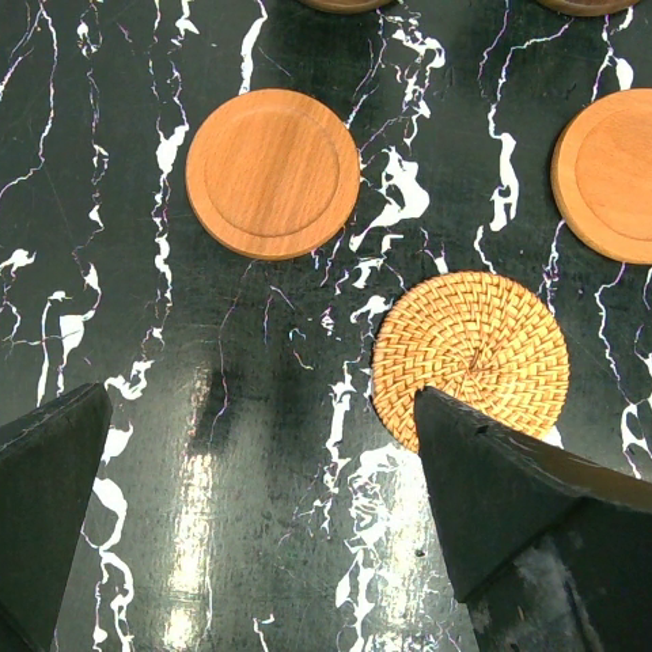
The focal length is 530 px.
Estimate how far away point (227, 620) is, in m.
0.265
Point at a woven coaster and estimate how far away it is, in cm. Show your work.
Pixel: (472, 336)
Edge pixels: (374, 369), (566, 347)
Size in pixels = sqrt((566 - 374)^2 + (369 - 347)^2) = 193 px
Physical size: about 9.6 cm
Depth = focal length * physical size / size in pixels = 530 * 9.6 / 193 = 26.4 cm
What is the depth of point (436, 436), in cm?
12.9
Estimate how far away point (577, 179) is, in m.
0.267
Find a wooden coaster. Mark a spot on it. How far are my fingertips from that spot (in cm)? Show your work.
Where the fingertips would meet: at (257, 399), depth: about 14.9 cm
Wooden coaster: at (272, 159), depth: about 27.3 cm
Forward = object depth - fingertip depth = 27.3 - 14.9 = 12.4 cm
Right of the fingertips: about 0.6 cm
Down from the fingertips: about -10.8 cm
Distance = sqrt(forward^2 + right^2 + down^2) = sqrt(12.4^2 + 0.6^2 + (-10.8)^2) = 16.5 cm
